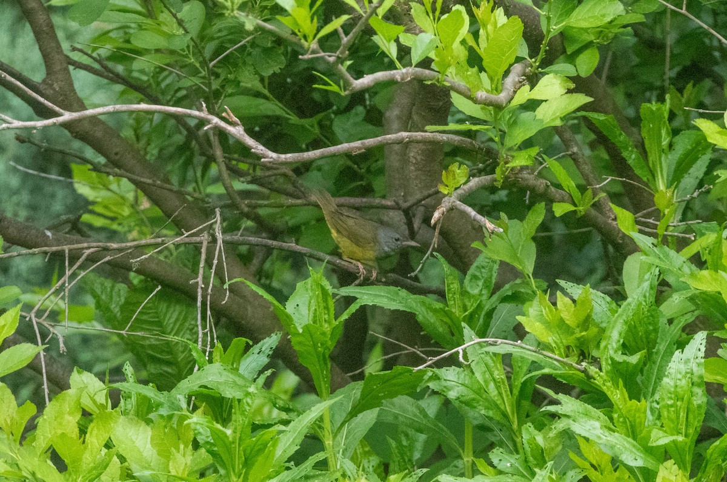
<question>I need the width of the serrated leaf @ x=385, y=388. Give it in cm. Reply in plain English.</question>
<answer>The serrated leaf @ x=385, y=388 is roughly 2.9 centimetres across.</answer>
<question>Measured side to side, is the green leaf @ x=683, y=399 larger than 6.4 centimetres? Answer yes or no.</question>
<answer>no</answer>
<question>Camera distance of the green leaf @ x=683, y=399, in cm? Reply in plain English.</question>
<answer>The scene depth at the green leaf @ x=683, y=399 is 92.6 centimetres.</answer>
